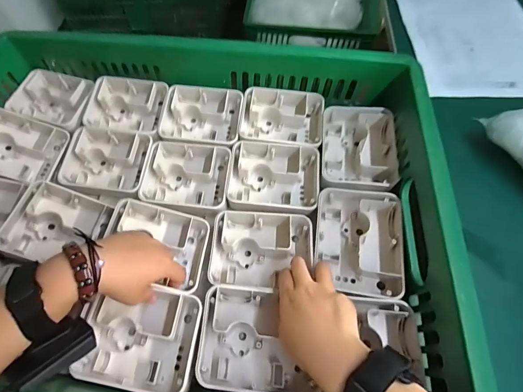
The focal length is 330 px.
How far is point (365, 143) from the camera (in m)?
0.47
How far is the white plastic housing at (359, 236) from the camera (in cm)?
41.5
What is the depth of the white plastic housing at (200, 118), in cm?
54.9
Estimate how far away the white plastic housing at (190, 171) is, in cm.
50.3
